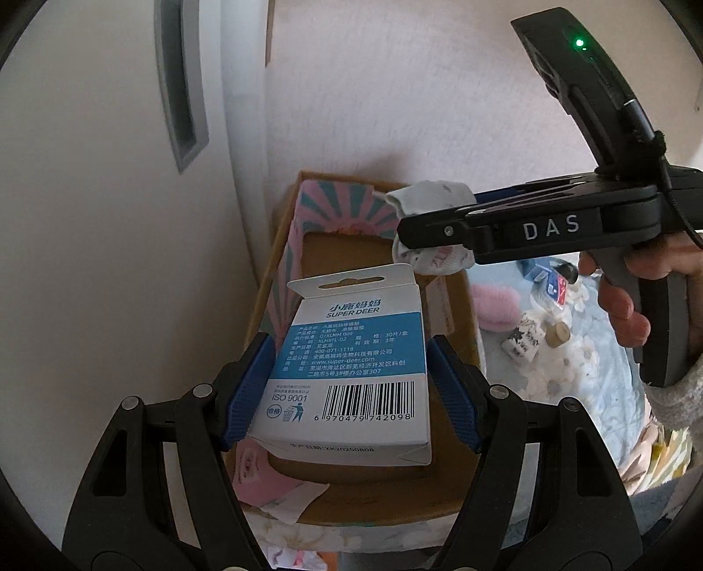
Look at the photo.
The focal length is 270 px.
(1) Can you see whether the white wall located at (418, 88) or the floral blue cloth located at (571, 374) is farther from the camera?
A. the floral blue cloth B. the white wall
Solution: A.
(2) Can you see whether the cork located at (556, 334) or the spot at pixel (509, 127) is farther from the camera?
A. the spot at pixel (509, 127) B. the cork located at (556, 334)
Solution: B.
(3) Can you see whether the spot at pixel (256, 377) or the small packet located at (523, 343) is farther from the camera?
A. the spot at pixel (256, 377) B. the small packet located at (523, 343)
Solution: B.
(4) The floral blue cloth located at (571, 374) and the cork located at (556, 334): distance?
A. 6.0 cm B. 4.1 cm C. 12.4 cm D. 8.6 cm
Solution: D.
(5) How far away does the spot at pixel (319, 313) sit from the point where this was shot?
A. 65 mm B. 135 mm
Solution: B.
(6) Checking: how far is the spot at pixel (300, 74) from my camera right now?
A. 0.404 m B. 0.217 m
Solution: B.
